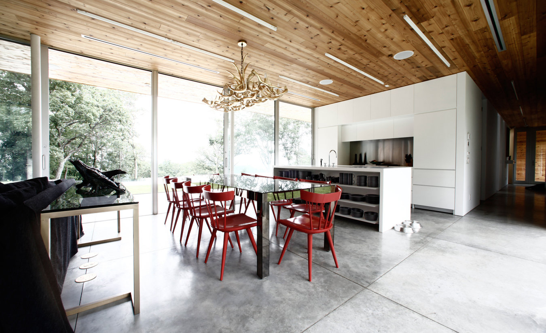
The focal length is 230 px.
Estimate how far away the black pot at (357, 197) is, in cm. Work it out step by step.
Edge pixels: (349, 197), (365, 197)
Real size: about 25.7 cm
Apparent size = 365 - 349 = 16 px
Distance = focal length * real size / apparent size = 230 * 25.7 / 16 = 369.4 cm
